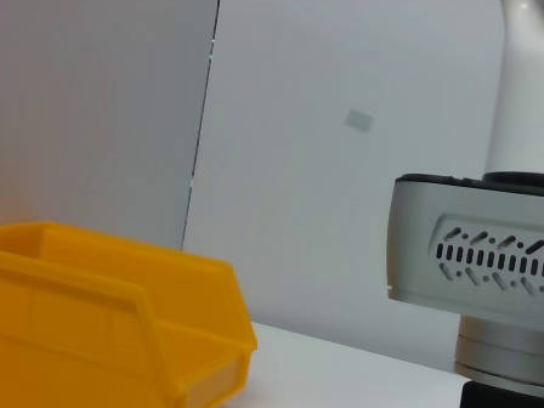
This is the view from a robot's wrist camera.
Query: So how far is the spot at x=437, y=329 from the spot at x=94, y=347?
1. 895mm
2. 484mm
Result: 2. 484mm
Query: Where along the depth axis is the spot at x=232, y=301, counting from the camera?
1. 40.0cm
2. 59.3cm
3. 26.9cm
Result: 2. 59.3cm
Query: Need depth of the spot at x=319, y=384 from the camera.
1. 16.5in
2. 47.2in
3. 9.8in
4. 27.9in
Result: 4. 27.9in
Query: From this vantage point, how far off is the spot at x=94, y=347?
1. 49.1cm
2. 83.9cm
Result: 1. 49.1cm
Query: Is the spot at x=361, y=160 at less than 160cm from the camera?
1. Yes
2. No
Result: 1. Yes
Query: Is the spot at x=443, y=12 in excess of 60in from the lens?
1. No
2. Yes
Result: 1. No
